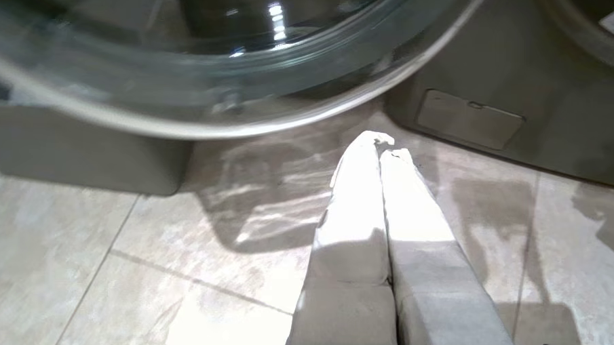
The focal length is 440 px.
Prompt: In terms of distance from the camera, does pixel (434, 77) exceed pixel (391, 124)?
Response: No

Prompt: In terms of distance from the camera, does pixel (36, 177) exceed pixel (106, 160)?
Response: Yes

Prompt: In terms of distance from the camera, does pixel (509, 203) exceed pixel (505, 83)?
Response: Yes

Prompt: Give me the direct distance from pixel (509, 203) to pixel (106, 160). No need to be exact.
Response: 67cm

Prompt: What is the distance between the camera and pixel (260, 299)? No need to be exact.
Response: 71cm

Prompt: how far between pixel (505, 83) and pixel (36, 177)
No need to be exact.
Response: 80cm

